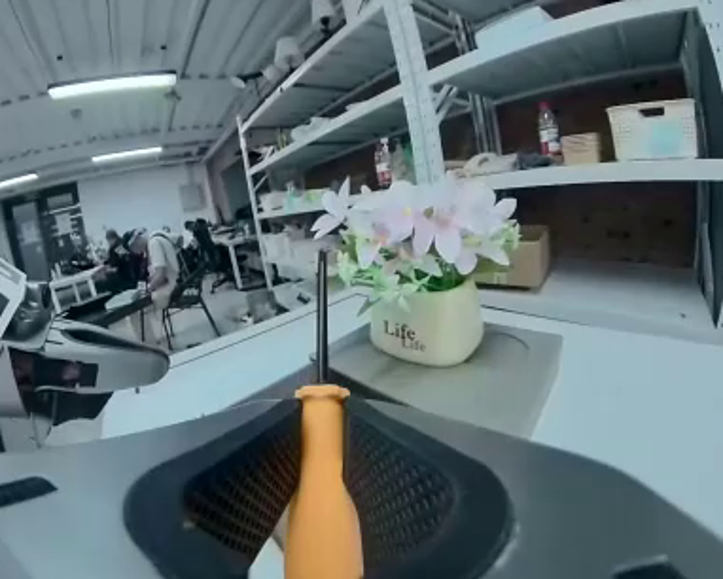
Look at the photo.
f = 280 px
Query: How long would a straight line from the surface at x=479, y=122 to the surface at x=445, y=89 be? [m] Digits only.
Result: 0.36
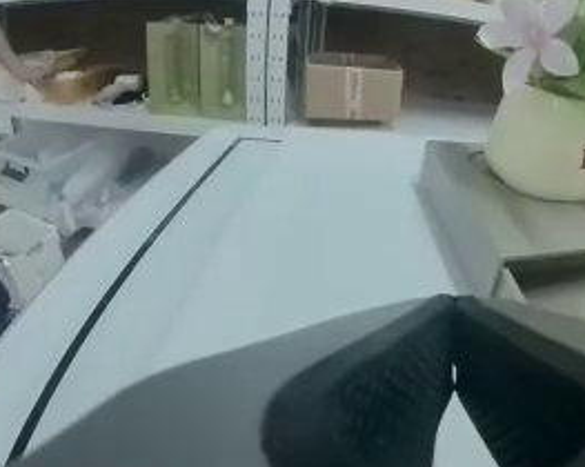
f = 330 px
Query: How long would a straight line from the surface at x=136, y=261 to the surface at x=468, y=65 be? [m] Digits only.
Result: 1.57
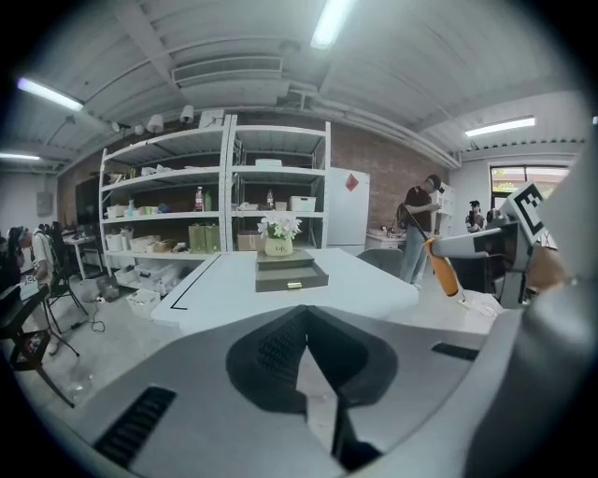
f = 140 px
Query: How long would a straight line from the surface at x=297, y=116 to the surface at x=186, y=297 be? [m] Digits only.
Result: 2.49
